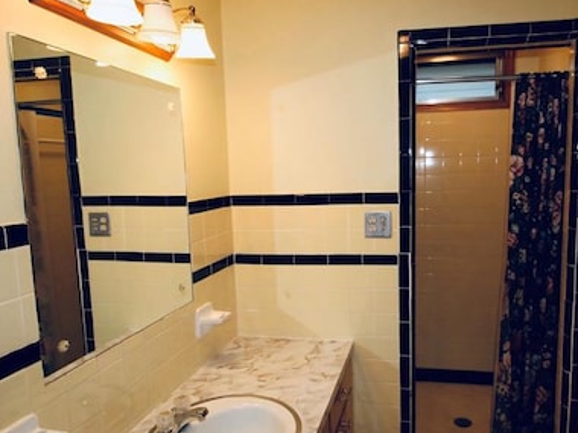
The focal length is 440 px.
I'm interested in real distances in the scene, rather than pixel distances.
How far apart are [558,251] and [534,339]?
487 mm

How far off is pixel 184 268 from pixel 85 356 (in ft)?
1.71

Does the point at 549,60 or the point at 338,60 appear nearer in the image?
the point at 338,60

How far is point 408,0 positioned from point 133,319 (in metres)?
1.64

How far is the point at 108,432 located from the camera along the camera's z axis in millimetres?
1316

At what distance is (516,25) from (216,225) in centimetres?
152

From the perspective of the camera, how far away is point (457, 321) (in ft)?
9.61

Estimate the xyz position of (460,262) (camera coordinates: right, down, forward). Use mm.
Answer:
(1171, 311, 2871)

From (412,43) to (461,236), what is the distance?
58.0 inches

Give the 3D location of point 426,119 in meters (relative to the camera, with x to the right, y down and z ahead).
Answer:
(0.92, -0.64, 2.82)

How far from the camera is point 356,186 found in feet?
6.43

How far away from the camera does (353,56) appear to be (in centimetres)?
190

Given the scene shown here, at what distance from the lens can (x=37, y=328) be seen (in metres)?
1.10

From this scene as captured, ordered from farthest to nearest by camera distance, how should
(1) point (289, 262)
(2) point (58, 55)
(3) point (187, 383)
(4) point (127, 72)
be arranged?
(1) point (289, 262), (3) point (187, 383), (4) point (127, 72), (2) point (58, 55)

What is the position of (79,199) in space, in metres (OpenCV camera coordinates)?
(-0.57, -0.05, 1.28)

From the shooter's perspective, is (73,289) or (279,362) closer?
(73,289)

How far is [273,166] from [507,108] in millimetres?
1648

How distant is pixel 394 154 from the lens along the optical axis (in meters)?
1.89

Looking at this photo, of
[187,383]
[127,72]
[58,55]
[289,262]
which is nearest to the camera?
[58,55]

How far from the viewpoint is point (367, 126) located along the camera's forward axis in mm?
1918

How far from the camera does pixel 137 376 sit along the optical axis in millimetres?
1446

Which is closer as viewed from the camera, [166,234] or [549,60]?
[166,234]

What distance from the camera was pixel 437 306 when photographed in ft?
9.69
